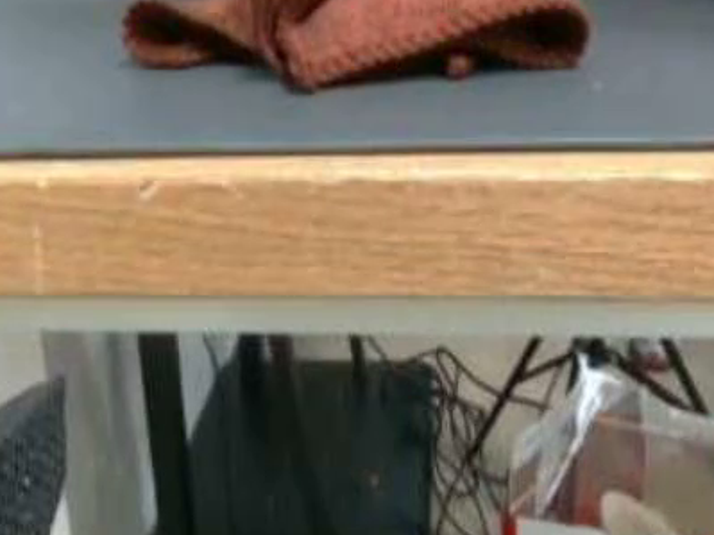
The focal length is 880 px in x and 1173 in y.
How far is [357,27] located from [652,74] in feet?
0.27

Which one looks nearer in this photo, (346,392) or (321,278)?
(321,278)

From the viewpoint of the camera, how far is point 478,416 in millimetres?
1566

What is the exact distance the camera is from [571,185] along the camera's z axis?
182mm

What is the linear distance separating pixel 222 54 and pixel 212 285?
9.8 cm

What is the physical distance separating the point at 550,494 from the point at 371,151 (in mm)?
898

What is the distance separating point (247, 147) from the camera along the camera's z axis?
19.7 cm

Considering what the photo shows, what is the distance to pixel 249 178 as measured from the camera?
18.8cm

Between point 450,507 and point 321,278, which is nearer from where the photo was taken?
point 321,278

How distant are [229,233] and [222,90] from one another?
0.203 ft

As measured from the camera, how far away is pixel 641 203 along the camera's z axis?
0.18 m

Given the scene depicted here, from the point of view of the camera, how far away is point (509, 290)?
18.8 centimetres

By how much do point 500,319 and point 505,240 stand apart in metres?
0.01

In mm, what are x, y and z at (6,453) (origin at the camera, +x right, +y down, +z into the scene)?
(-42, 17, 103)

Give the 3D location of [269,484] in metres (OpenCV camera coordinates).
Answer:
(-0.138, 0.257, 1.348)

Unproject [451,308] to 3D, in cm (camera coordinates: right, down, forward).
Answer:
(2.1, 0.7, 19.2)

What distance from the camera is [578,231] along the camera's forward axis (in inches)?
7.23

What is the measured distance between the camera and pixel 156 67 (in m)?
0.27

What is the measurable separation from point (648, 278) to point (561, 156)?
0.03m

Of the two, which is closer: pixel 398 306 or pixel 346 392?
pixel 398 306

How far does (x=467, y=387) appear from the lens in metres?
1.63
